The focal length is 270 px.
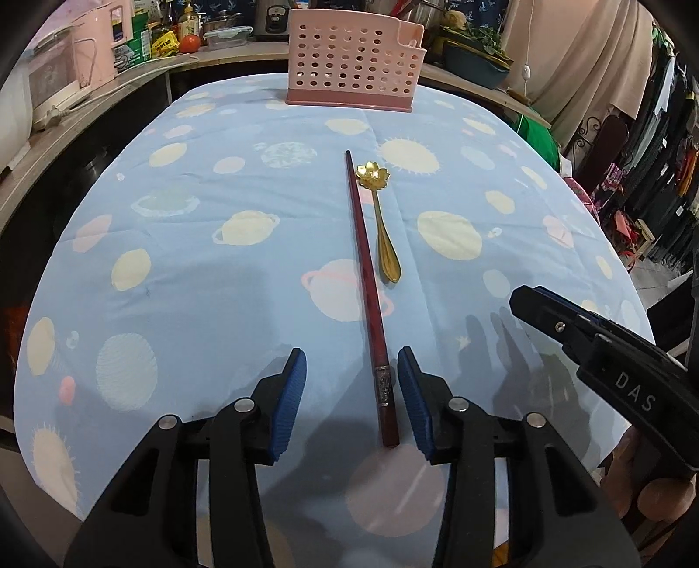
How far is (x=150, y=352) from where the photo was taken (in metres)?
0.11

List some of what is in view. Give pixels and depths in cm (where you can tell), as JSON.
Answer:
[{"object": "dark red chopstick", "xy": [367, 288], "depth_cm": 15.4}, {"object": "gold flower-bowl spoon", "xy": [381, 218], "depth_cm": 19.1}, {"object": "pink perforated utensil basket", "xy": [354, 57], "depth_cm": 25.7}, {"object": "blue planet-print tablecloth", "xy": [196, 271], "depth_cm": 14.5}, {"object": "cluttered counter", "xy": [144, 47]}]

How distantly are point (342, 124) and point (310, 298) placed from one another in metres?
0.23

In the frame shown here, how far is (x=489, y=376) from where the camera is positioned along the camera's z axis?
0.436 ft

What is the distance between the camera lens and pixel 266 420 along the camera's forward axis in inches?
2.84

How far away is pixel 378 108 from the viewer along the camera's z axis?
0.32m

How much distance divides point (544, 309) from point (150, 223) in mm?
266

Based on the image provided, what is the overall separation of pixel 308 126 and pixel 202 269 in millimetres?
209

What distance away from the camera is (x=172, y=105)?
314 millimetres

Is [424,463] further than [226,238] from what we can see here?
No

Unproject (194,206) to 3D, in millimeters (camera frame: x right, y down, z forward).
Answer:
(-120, -59, 175)

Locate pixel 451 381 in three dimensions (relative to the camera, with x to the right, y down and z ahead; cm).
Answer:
(5.4, 5.2, 13.0)

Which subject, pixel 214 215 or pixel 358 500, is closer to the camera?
pixel 358 500

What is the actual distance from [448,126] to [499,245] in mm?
237

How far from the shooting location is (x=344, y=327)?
0.14 m

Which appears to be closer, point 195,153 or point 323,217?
point 323,217

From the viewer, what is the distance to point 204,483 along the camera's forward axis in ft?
0.28

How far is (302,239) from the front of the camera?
169 millimetres
